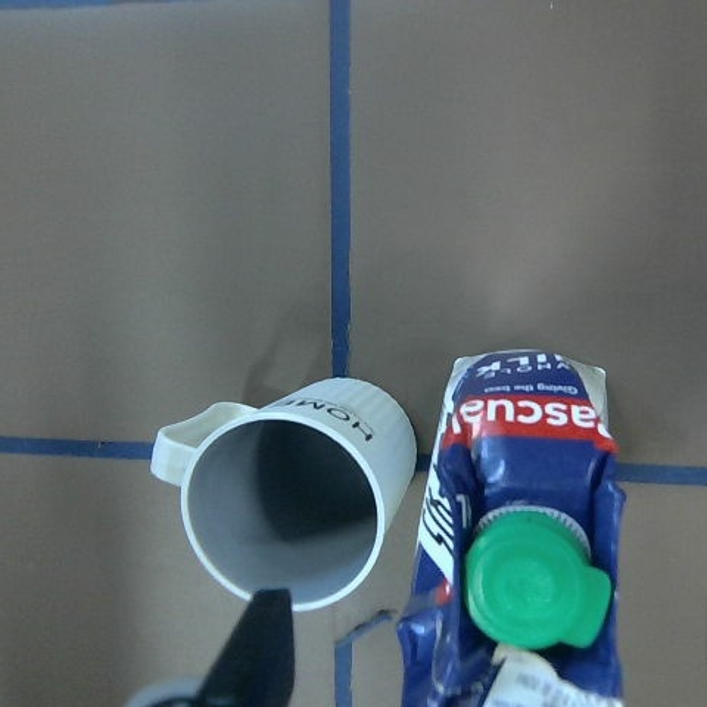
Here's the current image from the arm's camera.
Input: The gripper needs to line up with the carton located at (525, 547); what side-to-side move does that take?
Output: Right: 7 mm
